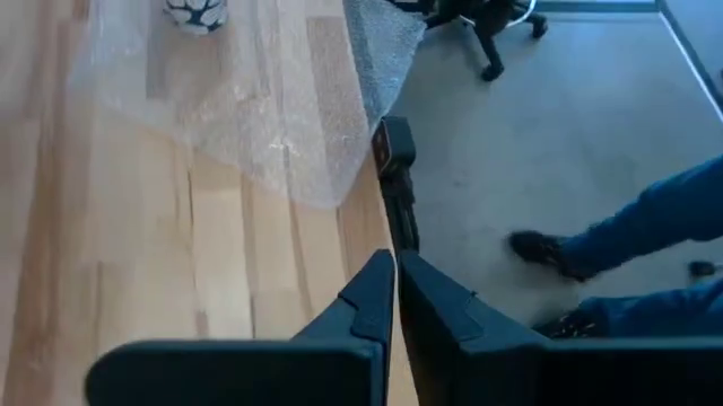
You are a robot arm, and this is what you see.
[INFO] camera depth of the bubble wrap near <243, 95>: 40 cm
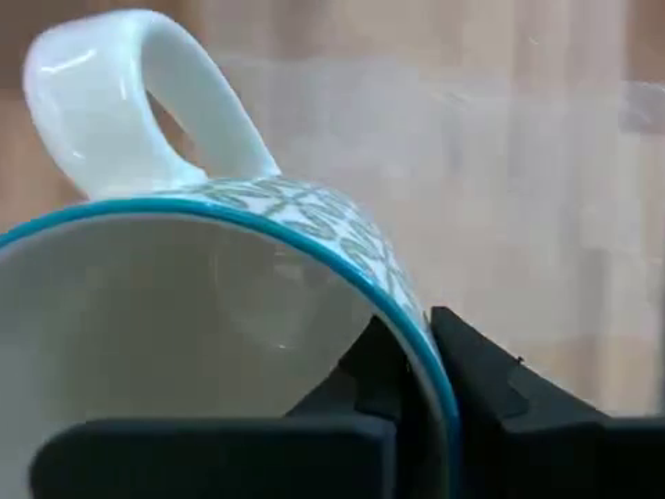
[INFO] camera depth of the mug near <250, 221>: 7 cm
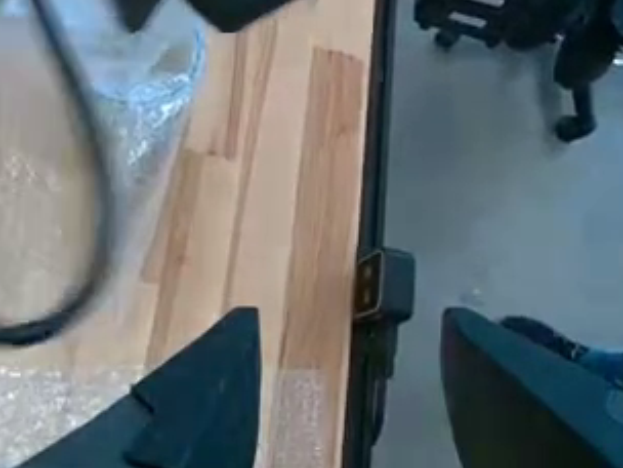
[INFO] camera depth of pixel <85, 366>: 42 cm
